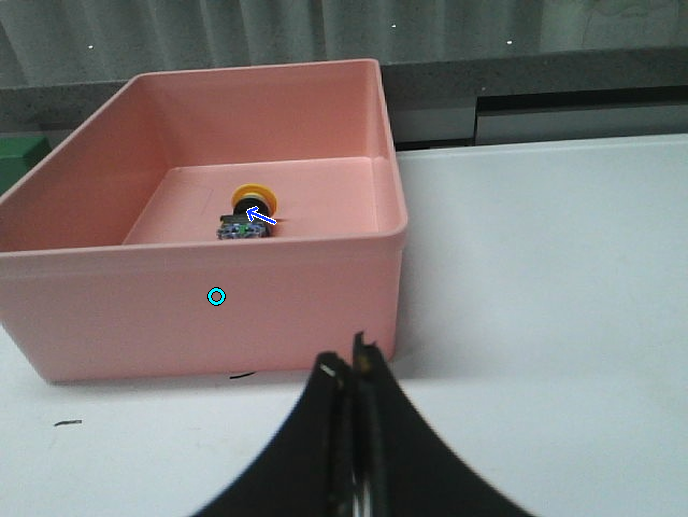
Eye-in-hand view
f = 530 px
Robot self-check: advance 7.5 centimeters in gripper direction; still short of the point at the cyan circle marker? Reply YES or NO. YES
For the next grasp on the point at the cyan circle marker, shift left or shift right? Left
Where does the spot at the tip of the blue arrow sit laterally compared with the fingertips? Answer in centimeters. Left by 8.1 centimeters
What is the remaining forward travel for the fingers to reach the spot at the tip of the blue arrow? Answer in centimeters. 31.7 centimeters
